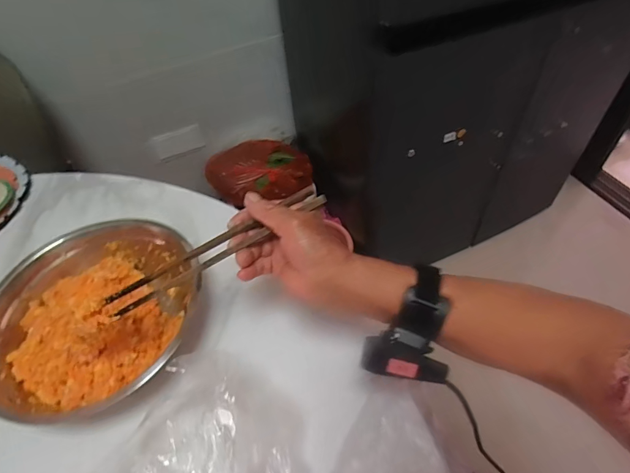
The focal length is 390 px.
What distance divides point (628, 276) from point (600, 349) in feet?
5.06

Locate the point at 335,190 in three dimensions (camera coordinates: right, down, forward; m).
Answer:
(0.079, -0.175, 1.498)

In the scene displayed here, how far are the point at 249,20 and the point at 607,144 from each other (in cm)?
137.2

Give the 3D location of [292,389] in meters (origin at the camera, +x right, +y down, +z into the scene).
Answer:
(-0.023, 0.165, 0.422)

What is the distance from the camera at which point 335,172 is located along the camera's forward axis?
4.850 ft

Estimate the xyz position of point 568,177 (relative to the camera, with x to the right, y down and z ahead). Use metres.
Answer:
(0.971, -0.224, 1.463)

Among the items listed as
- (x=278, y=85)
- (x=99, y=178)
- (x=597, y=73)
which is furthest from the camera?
(x=278, y=85)

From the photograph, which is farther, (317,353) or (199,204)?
(199,204)

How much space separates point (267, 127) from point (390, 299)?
1.30 m

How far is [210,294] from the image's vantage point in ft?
1.66

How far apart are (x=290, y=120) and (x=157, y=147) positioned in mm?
482

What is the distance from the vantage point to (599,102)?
117.5 cm

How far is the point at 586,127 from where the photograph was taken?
1250 mm

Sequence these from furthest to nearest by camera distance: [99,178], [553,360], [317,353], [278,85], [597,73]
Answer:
[278,85] > [597,73] > [99,178] > [317,353] > [553,360]

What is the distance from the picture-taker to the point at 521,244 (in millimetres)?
1712

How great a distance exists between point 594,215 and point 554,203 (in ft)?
0.48

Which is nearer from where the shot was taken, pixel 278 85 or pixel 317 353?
pixel 317 353

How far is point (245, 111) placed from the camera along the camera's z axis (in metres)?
1.49

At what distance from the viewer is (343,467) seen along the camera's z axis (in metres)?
0.36

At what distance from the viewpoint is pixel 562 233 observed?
1.60m

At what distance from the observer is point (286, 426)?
0.40 meters

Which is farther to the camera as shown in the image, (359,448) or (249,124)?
(249,124)

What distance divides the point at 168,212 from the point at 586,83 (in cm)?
116.2
